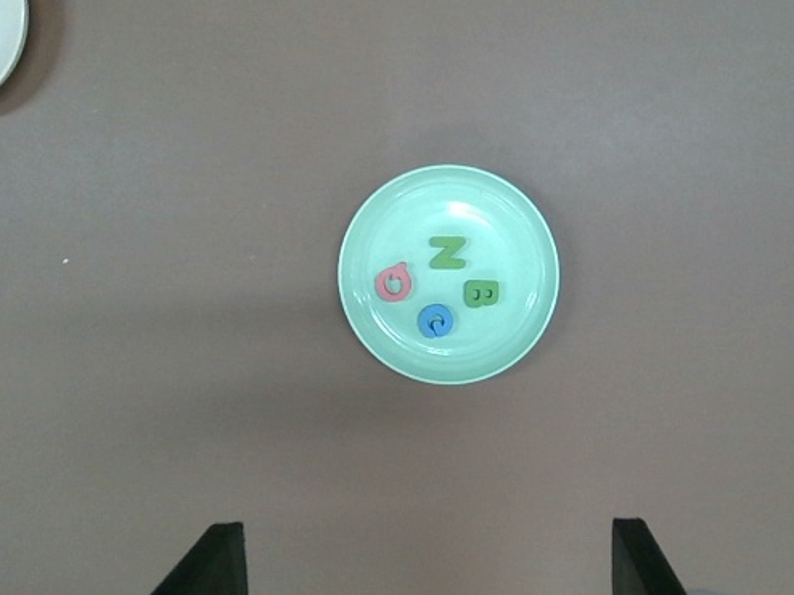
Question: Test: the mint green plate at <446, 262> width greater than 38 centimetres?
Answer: no

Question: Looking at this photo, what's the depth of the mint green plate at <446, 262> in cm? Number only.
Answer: 57.7

